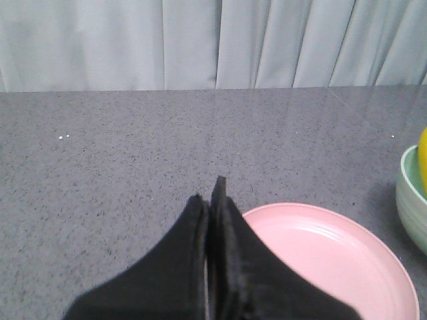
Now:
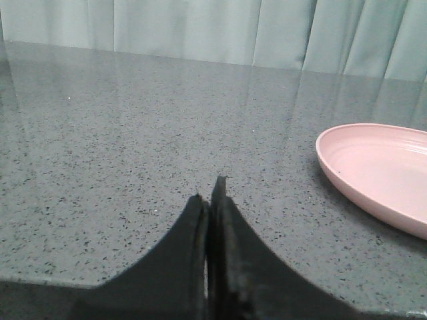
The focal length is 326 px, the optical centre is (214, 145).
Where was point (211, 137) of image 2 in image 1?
[118, 249]
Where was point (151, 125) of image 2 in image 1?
[51, 243]
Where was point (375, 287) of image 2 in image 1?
out of view
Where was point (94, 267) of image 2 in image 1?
out of view
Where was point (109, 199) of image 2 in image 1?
out of view
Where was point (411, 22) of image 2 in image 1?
[314, 32]
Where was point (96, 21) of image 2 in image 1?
out of view
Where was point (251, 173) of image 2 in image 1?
hidden
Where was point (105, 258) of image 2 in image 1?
out of view
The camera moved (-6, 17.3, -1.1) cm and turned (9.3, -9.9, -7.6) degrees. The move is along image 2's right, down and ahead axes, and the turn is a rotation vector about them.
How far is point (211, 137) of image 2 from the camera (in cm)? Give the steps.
Match in image 1: (118, 249)
Lens distortion: small
Without the rotation = (118, 249) rotated by (-9.3, 9.9, 7.6) degrees = (156, 295)
Parallax in y = 295 - 137 = 158 px
Pixels from centre = 295 - 145 = 150 px
Depth = (focal length * move down - pixels from centre * move ahead) / parallax = (326 * 17.3 - 150 * (-1.1)) / 158 = (5639.8 - (-165)) / 158 = 5804.8 / 158 = 36.7 cm
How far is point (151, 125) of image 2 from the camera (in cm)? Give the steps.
Match in image 1: (51, 243)
Lens distortion: small
Without the rotation = (51, 243) rotated by (-9.3, 9.9, 7.6) degrees = (95, 275)
Parallax in y = 275 - 125 = 150 px
Pixels from centre = 275 - 145 = 130 px
Depth = (focal length * move down - pixels from centre * move ahead) / parallax = (326 * 17.3 - 130 * (-1.1)) / 150 = (5639.8 - (-143)) / 150 = 5782.8 / 150 = 38.6 cm
